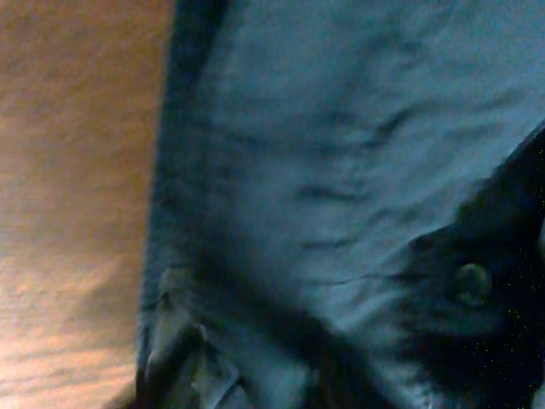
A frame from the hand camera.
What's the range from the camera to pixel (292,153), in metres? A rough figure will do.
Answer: 0.12 m or so.
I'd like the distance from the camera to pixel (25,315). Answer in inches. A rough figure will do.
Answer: It's 4 in away.
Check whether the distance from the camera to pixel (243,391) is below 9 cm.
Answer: No
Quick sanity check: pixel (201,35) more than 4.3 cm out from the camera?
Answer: Yes
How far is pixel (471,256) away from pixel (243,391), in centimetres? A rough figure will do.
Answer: Best guess: 11 cm.
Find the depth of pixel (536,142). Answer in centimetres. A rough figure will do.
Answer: 16 cm, roughly.
